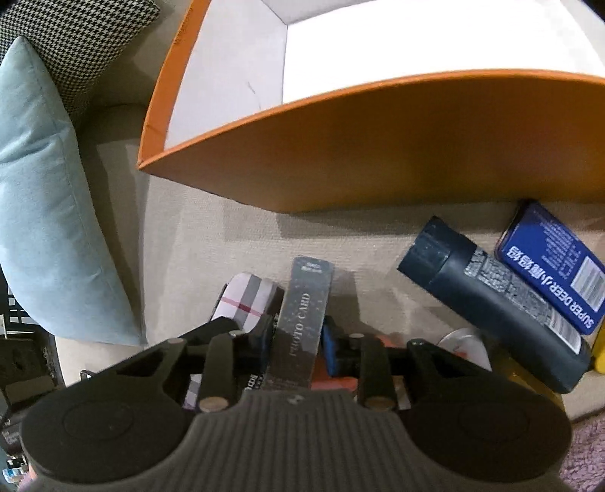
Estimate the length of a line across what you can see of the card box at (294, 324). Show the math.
Actual span ≈ 1.9 cm
Endpoints: (278, 320), (321, 331)
Span in the image = √((321 - 278)² + (331 - 320)²) = 44 px
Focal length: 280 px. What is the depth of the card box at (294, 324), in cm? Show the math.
Depth = focal length · actual span / span in the image = 280 · 1.9 / 44 = 12.1 cm
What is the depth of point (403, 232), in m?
0.178
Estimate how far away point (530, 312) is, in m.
0.114
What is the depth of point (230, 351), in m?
0.081
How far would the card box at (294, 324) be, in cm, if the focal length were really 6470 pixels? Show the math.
Depth = focal length · actual span / span in the image = 6470 · 1.9 / 44 = 279.4 cm
